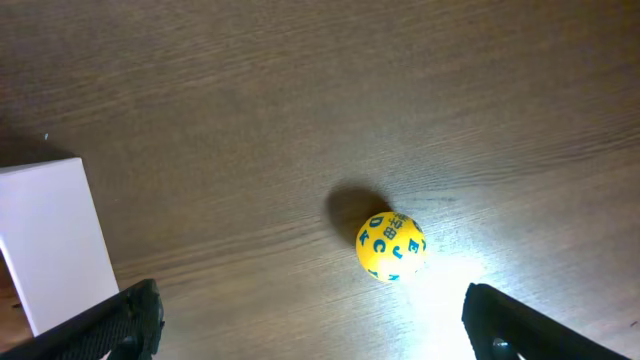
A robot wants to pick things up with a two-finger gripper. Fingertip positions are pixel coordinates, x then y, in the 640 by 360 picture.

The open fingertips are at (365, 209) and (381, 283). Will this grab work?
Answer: Yes

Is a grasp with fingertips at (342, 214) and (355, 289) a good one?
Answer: No

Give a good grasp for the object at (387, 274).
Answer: [[354, 272], [421, 213]]

